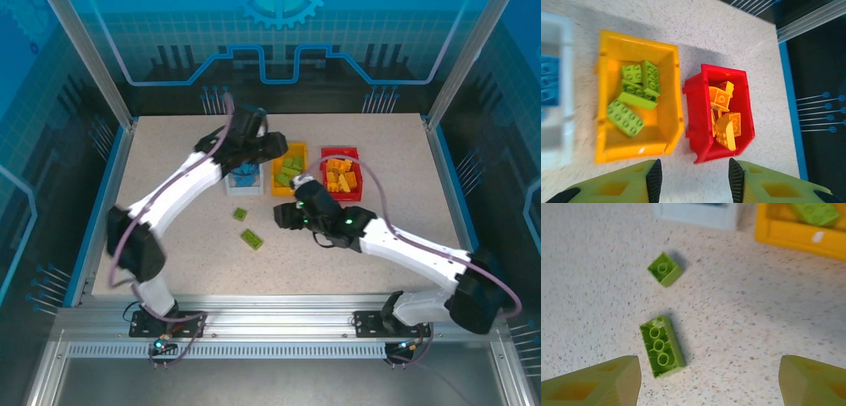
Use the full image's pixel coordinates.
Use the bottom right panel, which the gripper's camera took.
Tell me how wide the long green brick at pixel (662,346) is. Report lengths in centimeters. I'd estimate 3.7 centimeters.
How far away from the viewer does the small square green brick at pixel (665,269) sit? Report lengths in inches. 12.2 inches from the camera.
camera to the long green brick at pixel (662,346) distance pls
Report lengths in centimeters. Maybe 27.5 centimeters.
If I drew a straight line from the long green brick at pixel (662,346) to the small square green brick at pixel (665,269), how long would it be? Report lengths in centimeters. Just about 9.7 centimeters.
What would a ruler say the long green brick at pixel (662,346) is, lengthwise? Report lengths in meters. Around 0.063 meters long.
